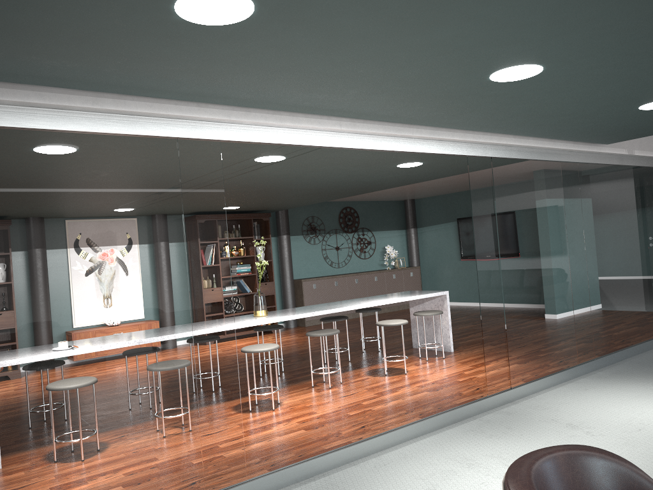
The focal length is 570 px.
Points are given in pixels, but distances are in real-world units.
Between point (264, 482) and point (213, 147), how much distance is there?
1.78 m

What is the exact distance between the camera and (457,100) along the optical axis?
315cm

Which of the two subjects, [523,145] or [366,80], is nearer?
[366,80]

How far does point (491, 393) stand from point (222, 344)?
7.43 ft

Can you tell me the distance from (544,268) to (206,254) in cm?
304

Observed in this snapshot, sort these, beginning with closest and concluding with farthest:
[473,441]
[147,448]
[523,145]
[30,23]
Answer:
[30,23]
[147,448]
[473,441]
[523,145]

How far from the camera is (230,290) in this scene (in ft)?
9.73

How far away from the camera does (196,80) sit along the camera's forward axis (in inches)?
96.3

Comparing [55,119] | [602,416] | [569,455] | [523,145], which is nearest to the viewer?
[569,455]

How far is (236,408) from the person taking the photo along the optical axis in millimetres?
2945

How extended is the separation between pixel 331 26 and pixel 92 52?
2.84 feet

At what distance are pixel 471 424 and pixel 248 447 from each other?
1515 mm

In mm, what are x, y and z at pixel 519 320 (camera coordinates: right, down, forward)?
(1520, 595, 4456)

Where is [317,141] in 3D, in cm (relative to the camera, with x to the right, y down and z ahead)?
(-5, -61, 333)

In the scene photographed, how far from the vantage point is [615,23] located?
85.7 inches

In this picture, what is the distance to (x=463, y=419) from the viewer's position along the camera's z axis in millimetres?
3961

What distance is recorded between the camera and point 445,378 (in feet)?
17.1

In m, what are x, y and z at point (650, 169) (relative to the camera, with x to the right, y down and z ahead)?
(3.44, -0.80, 6.02)

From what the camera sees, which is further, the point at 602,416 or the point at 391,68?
the point at 602,416

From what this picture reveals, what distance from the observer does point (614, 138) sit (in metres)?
4.92

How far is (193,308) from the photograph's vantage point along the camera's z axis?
9.31ft

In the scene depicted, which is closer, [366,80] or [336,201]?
[366,80]

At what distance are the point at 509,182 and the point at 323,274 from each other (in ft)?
21.0
